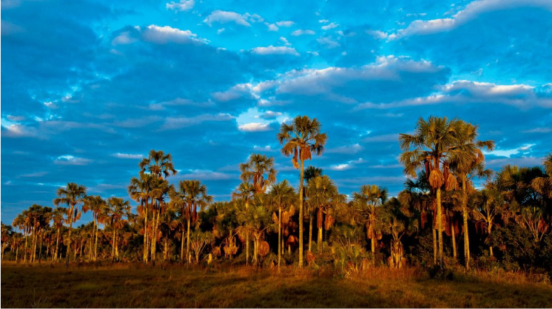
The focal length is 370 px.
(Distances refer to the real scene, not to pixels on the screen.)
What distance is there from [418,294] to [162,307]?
1151cm

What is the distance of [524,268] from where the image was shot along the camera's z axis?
106 feet

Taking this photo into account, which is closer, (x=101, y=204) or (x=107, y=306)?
(x=107, y=306)

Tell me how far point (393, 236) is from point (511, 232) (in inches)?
690

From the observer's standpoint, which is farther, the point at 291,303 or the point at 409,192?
the point at 409,192

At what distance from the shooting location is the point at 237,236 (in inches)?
2473

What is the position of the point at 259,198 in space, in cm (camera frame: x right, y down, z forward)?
(-210, 551, 4656)

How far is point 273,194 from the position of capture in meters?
44.0

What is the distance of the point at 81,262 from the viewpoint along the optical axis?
46.0 m

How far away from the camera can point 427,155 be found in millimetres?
29891

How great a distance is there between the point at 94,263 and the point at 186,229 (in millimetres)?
20196

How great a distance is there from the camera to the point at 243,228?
46375 mm

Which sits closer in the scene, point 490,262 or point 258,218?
point 490,262

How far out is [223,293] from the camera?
686 inches

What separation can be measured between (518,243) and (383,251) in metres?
25.1

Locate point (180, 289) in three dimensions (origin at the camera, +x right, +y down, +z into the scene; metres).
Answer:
(-4.94, 6.96, 19.19)

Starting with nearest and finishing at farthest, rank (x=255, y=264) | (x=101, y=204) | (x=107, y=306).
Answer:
(x=107, y=306), (x=255, y=264), (x=101, y=204)

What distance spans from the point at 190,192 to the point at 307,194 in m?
15.2

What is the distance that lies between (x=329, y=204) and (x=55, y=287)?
33024mm

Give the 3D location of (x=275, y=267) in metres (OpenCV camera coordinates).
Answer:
(-0.06, 10.36, 34.03)

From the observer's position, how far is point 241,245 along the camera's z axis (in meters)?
66.9

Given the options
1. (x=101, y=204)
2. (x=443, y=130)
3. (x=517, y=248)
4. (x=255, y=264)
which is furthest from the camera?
(x=101, y=204)

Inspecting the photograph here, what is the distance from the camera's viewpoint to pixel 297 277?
25344mm
